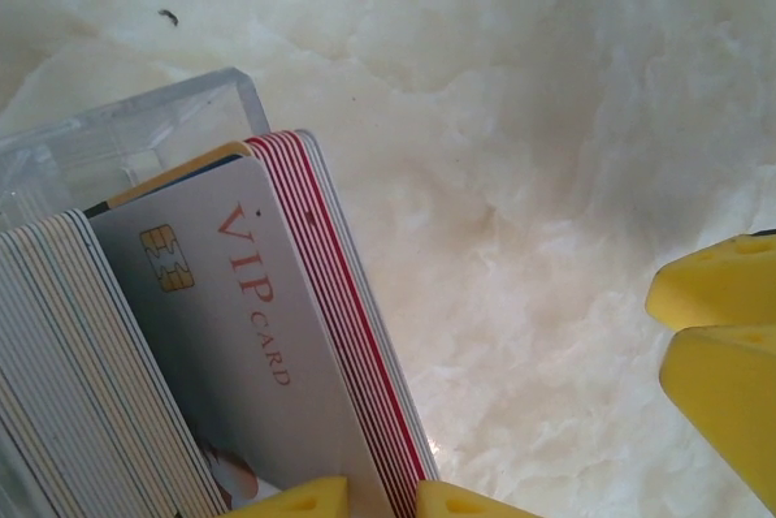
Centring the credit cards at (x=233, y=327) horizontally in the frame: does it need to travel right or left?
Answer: right
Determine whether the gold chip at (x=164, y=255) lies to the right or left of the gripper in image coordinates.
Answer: left
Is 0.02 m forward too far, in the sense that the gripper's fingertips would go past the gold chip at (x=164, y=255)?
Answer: yes
